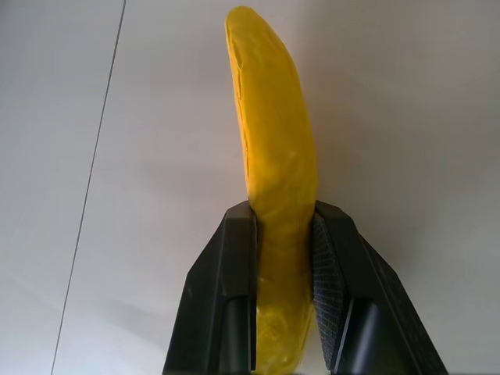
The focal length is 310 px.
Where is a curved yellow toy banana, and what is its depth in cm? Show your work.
Position in the image: (276, 155)
Opposite edges: (247, 191), (316, 185)
Apparent size = sqrt((316 - 247)^2 + (191 - 185)^2) = 69 px
True size ≈ 1.8 cm
Distance = focal length * true size / apparent size = 310 * 1.8 / 69 = 8.1 cm
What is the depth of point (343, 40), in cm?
10.3
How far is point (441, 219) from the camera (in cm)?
9.0
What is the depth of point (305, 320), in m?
0.088
